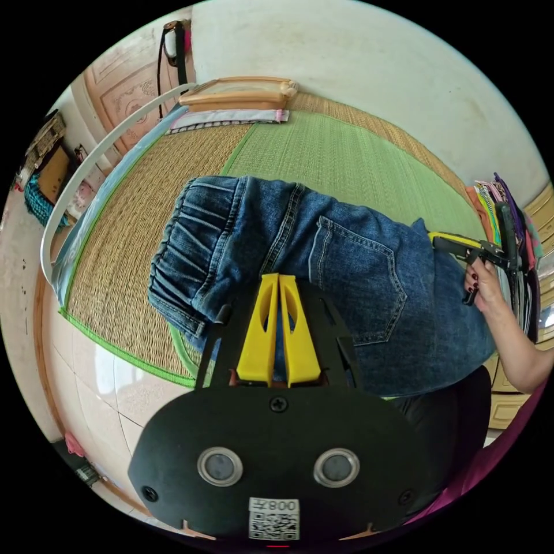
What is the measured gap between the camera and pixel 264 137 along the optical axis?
399mm

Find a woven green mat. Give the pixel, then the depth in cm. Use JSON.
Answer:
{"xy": [346, 156], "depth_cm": 43.1}

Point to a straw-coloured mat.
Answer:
(133, 220)

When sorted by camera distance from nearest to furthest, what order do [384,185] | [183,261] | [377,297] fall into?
[183,261] < [377,297] < [384,185]

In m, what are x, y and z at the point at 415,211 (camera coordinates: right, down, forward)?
(0.505, -0.264, 0.444)

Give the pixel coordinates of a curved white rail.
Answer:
[86,172]

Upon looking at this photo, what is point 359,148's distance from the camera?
0.457m

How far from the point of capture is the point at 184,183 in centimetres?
32.2

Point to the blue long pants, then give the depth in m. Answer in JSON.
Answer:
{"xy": [323, 272], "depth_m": 0.263}

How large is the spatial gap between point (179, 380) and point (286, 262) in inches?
11.90

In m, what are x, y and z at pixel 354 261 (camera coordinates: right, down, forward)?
(0.135, -0.039, 0.278)

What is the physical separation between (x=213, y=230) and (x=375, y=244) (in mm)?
292

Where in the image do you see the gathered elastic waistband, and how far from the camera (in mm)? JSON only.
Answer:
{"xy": [172, 260], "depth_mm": 208}

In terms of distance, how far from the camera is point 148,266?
275 mm

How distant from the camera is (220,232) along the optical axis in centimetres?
22.3

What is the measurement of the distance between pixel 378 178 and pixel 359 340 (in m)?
0.537

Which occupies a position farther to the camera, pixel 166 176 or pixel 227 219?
pixel 166 176

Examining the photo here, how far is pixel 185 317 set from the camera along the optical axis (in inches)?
8.15

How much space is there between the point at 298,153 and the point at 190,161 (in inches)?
12.58

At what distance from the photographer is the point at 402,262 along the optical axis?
0.294m

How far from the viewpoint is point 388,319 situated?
28.2 centimetres

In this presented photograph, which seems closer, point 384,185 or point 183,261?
point 183,261
